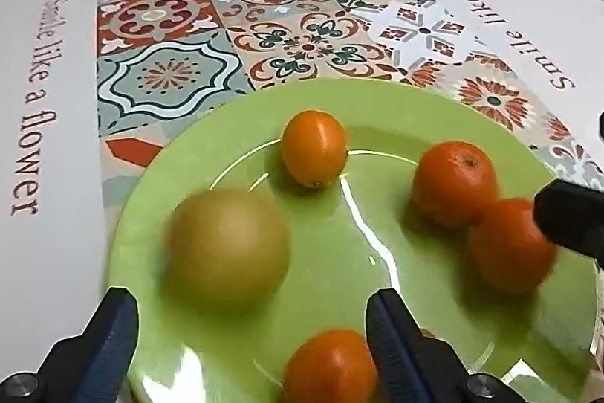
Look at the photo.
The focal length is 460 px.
With the gripper camera view in mind, would the green fruit located at (226, 237) be wider than 20mm?
yes

Moving the green plate located at (205, 375) toward the green fruit located at (226, 237): up or down, as seen in the picture?
up

Which way does the green plate located at (205, 375) need to move, left or right, to be horizontally centred in the photo?
right

